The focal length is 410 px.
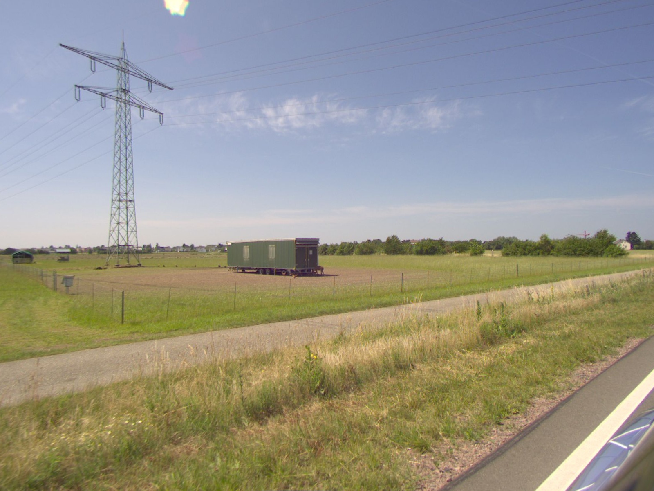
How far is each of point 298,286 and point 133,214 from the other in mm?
42595

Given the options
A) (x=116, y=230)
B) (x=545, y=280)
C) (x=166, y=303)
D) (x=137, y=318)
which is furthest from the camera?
(x=116, y=230)

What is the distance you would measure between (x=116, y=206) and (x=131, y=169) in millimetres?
5723

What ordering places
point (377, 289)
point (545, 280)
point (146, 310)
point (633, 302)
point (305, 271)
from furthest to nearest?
point (305, 271)
point (545, 280)
point (377, 289)
point (146, 310)
point (633, 302)

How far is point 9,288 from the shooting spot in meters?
22.0

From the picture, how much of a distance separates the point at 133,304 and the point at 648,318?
16289 millimetres

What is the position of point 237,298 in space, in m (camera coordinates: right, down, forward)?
(-4.13, 2.35, 18.49)

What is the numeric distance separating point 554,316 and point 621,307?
2.92 metres

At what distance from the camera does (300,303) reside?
55.6ft

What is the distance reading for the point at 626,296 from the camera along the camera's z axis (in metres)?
13.6

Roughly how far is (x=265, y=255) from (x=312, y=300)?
22897 mm

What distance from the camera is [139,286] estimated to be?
1025 inches

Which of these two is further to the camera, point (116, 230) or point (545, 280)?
point (116, 230)

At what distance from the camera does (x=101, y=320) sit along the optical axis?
12820mm

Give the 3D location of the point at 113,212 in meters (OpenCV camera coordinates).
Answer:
(-31.33, -4.69, 57.21)

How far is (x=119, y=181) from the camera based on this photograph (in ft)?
192

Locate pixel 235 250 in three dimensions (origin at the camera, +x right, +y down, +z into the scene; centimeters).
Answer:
(-1017, 49, 4413)

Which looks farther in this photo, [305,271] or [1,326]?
[305,271]

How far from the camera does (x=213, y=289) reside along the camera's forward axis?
23830 millimetres

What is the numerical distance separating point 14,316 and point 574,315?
1692cm

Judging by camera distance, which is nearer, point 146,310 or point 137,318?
point 137,318

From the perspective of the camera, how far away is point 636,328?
303 inches

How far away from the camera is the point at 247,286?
25705 millimetres
